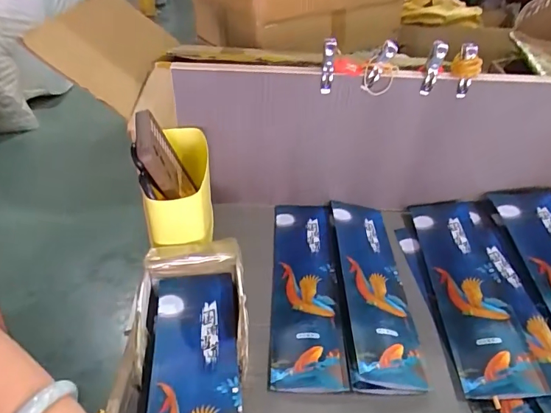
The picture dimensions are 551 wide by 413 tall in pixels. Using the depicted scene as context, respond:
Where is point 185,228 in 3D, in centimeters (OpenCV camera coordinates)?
(-9.7, 2.4, 46.4)

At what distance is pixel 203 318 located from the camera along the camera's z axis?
0.426m

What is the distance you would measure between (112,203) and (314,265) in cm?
140.8

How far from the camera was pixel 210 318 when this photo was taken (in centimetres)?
42.7

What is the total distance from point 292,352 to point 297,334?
0.073 ft

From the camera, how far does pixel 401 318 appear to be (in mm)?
463

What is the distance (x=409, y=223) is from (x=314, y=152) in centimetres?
16.8

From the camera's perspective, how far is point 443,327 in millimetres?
454

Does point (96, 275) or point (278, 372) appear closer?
point (278, 372)

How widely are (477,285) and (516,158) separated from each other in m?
0.181

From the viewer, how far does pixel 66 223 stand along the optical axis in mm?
1726

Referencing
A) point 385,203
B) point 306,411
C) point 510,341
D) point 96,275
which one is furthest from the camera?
point 96,275

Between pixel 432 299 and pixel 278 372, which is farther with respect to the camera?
pixel 432 299

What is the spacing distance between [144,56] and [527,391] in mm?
1012

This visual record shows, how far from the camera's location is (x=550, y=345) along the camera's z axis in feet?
1.386

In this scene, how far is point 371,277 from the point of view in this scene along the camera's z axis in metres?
0.500

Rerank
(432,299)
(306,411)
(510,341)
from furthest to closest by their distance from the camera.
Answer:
1. (432,299)
2. (510,341)
3. (306,411)

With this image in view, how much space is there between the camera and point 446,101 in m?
0.515

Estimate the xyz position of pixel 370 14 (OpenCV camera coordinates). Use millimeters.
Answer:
(219, -445, 996)

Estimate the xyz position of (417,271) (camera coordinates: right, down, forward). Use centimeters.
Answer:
(17.4, 8.0, 52.7)

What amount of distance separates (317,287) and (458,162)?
0.253 m

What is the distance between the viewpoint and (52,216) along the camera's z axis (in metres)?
1.770

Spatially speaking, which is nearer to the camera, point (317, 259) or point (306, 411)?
point (306, 411)
